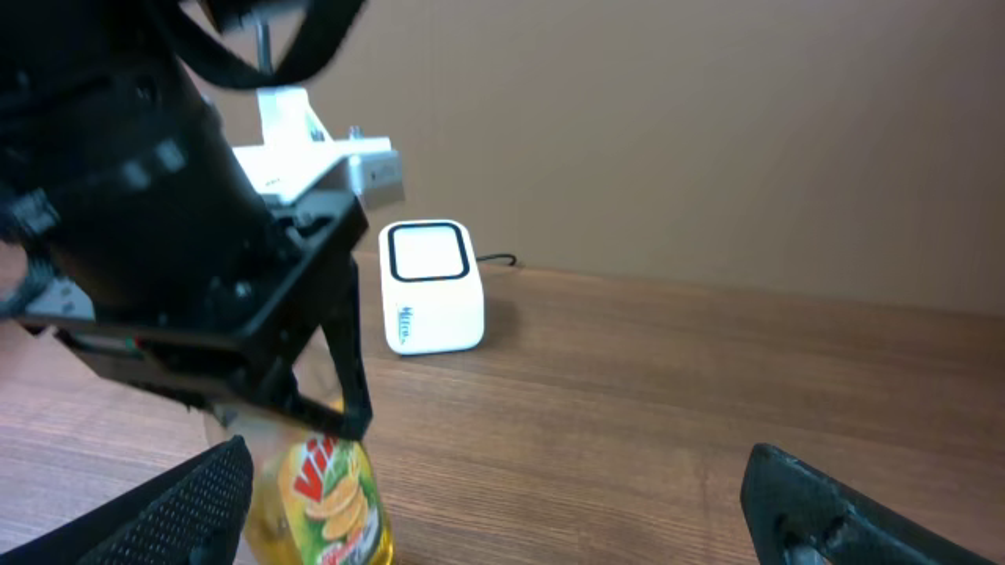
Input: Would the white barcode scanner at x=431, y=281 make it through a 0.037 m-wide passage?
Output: No.
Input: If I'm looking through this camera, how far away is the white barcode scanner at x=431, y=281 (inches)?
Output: It's 18.3 in away.
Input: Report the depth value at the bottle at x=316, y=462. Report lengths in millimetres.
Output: It's about 171 mm away.
